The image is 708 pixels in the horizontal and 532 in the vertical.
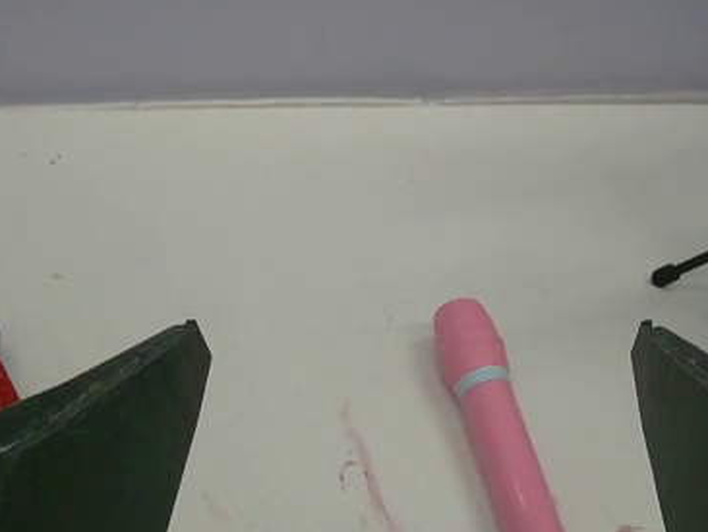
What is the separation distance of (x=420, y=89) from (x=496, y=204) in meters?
0.181

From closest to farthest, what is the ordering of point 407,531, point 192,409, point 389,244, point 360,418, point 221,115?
point 192,409 → point 407,531 → point 360,418 → point 389,244 → point 221,115

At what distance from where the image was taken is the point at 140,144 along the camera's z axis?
0.659 meters

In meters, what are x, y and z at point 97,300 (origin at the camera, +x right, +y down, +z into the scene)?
(-0.170, 0.023, 0.531)

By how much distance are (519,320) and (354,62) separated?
12.58 inches

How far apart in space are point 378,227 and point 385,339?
12.0 cm

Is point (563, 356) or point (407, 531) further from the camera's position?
point (563, 356)

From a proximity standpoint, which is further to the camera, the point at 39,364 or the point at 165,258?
the point at 165,258

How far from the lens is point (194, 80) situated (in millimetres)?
709

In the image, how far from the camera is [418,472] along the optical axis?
0.464 metres

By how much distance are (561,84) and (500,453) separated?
515 millimetres

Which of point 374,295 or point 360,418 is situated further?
point 374,295

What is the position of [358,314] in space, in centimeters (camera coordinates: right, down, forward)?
(0.4, 3.5, 55.1)

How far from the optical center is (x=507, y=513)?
42.5 centimetres

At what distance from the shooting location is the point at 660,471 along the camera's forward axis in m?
0.127

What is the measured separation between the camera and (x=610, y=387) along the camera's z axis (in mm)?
531

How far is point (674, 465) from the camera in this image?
0.392 ft

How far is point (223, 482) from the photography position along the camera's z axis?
1.462 feet

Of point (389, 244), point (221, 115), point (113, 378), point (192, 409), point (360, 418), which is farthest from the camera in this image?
point (221, 115)

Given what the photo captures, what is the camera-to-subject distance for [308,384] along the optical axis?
0.503m

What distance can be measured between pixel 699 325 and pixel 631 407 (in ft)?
0.392

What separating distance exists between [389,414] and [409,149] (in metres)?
0.298

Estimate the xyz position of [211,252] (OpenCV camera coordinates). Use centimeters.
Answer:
(-10.4, -1.0, 57.8)
